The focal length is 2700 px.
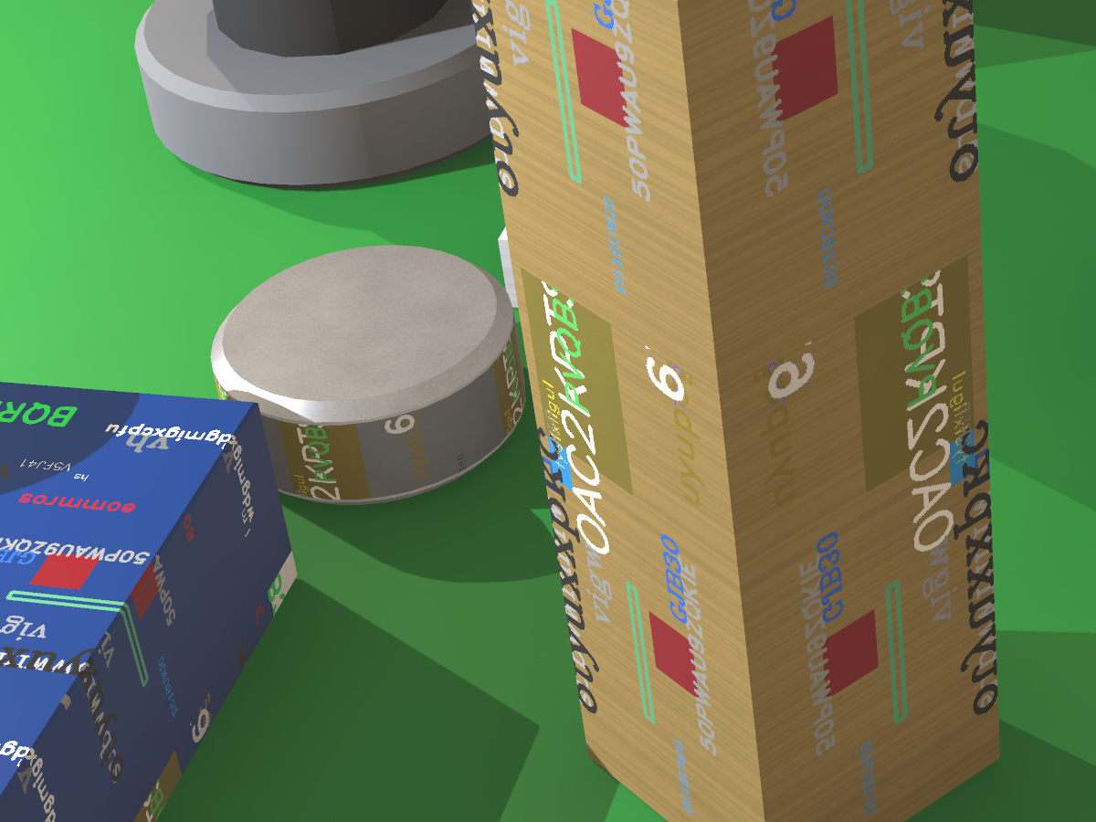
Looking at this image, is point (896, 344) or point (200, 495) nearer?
point (896, 344)

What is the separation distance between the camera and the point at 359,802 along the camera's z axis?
0.640 meters

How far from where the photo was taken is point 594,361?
55.1cm

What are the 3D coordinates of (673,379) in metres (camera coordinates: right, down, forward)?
(0.025, -0.006, 0.527)

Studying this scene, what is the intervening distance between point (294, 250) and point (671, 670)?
30.5 cm

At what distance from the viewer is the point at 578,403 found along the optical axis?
56.5cm

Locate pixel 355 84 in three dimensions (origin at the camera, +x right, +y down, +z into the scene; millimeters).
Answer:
(-61, -104, 860)

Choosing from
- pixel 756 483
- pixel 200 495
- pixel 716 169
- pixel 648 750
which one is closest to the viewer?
pixel 716 169

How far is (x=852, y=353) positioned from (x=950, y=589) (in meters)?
0.077

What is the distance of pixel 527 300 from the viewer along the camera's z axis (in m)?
0.563

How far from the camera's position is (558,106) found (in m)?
0.516

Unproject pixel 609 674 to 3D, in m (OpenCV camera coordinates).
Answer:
(0.014, 0.060, 0.612)

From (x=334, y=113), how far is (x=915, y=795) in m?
0.343

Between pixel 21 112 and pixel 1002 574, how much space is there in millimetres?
429

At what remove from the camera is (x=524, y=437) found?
75.2 cm

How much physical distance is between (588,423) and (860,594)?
68mm

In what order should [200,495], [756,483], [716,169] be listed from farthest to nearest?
1. [200,495]
2. [756,483]
3. [716,169]

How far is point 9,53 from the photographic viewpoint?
987 millimetres

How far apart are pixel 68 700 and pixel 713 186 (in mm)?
201

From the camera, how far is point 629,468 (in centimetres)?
55.8

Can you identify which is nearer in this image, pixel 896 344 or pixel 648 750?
pixel 896 344

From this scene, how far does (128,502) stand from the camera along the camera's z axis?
651 mm

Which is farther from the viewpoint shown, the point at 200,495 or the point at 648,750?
the point at 200,495
